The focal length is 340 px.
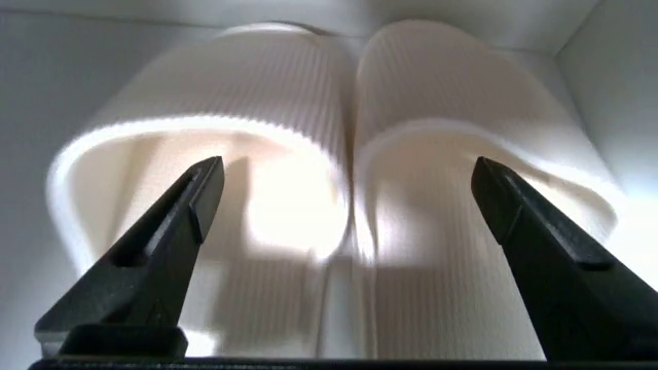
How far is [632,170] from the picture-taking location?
0.521 ft

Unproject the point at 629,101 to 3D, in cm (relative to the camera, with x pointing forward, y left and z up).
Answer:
(16.3, -14.7, 4.0)

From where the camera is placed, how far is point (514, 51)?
0.212m

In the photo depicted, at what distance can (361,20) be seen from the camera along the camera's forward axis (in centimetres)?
19.3

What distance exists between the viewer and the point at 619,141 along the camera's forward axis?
0.167 metres

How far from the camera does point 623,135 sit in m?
0.165

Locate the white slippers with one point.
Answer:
(288, 113)

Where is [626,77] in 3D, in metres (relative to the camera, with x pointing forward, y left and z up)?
(0.165, -0.148, 0.053)

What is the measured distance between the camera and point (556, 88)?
0.203m

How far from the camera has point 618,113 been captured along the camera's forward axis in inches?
6.65

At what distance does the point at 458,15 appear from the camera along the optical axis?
0.626ft
